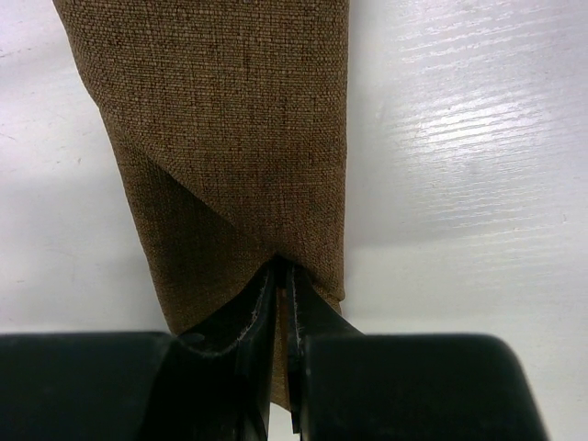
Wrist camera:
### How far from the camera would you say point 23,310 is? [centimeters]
I'd estimate 20.3 cm.

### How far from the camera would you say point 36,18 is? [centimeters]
I'd estimate 12.5 cm.

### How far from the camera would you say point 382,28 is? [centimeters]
I'd estimate 11.5 cm.

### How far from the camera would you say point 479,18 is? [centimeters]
I'd estimate 11.1 cm.

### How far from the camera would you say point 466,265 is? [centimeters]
I'd estimate 15.7 cm.

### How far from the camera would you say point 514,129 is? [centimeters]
I'd estimate 12.6 cm.

